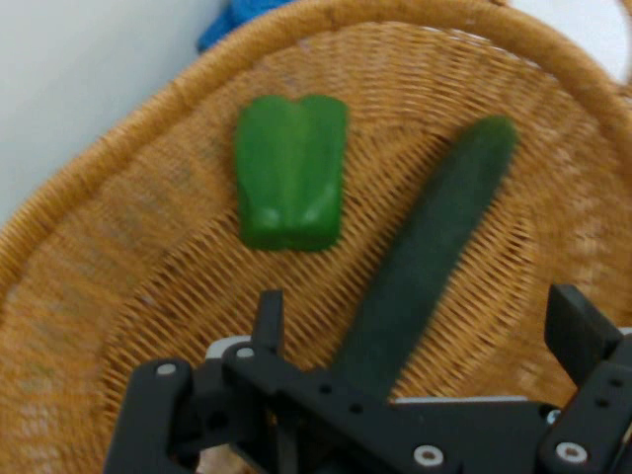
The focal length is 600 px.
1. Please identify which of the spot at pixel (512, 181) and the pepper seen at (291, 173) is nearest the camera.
The pepper seen at (291, 173).
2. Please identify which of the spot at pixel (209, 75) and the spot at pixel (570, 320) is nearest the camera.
The spot at pixel (570, 320).
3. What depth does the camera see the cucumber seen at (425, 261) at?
Approximately 30.8 centimetres.
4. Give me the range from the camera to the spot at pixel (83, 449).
Approximately 31.3 centimetres.
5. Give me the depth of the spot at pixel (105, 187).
Approximately 31.7 centimetres.
